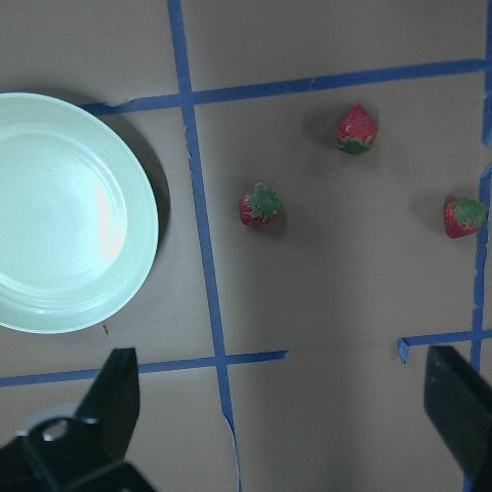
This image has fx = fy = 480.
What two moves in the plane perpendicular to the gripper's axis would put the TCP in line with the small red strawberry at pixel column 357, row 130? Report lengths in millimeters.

Right by 66 mm; up by 80 mm.

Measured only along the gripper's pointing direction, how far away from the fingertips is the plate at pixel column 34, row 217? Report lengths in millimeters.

About 241 mm.

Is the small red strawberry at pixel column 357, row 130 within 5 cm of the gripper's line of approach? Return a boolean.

False

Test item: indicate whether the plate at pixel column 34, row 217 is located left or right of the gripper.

Left.

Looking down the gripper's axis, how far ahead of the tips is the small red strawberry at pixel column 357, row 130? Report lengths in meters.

About 0.218 m.

